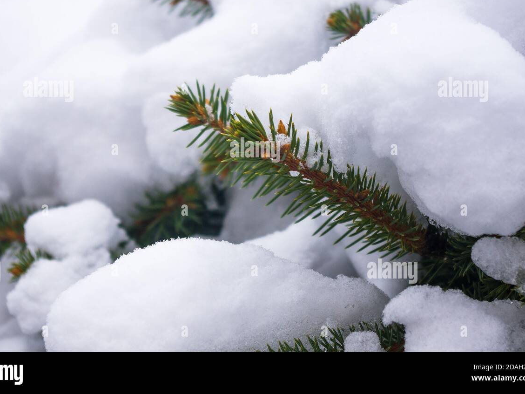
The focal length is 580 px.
What is the longest measurement of the green conifer sprig located at (301, 176), in m?

0.120 metres

Measure the width of the green conifer sprig located at (301, 176) from the image. Answer in m.

0.033 metres

